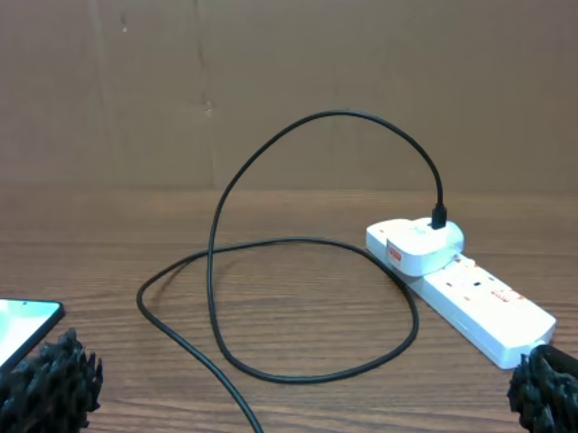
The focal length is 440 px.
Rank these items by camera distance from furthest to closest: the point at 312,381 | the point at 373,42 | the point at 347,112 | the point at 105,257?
the point at 373,42, the point at 105,257, the point at 347,112, the point at 312,381

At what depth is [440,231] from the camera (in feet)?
1.281

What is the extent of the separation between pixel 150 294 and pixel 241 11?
1.163 ft

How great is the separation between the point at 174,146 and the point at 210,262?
0.257m

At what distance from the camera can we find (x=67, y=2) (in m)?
0.554

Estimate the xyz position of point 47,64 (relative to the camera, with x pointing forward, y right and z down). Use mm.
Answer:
(592, -322, -203)

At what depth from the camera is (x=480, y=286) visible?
366 millimetres

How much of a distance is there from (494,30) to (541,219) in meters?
0.241

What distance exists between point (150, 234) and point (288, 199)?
0.605ft

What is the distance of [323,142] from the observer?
597mm

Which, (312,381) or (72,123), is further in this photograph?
(72,123)

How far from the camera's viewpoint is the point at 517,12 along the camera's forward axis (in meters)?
0.497

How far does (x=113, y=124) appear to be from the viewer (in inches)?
24.42

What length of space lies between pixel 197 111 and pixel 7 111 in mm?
273

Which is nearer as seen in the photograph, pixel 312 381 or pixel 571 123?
pixel 312 381

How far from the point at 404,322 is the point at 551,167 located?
37.0 centimetres

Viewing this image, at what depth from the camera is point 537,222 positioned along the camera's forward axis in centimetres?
51.2

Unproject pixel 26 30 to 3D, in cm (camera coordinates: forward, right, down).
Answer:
(57.6, -34.1, -24.3)

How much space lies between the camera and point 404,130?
575 mm

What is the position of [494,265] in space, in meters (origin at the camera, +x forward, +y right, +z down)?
(0.438, 0.213, 0.051)

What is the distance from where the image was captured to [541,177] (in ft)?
1.909

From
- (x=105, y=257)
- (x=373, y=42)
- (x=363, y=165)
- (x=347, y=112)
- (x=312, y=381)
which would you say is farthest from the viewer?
(x=363, y=165)

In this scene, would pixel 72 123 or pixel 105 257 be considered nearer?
pixel 105 257
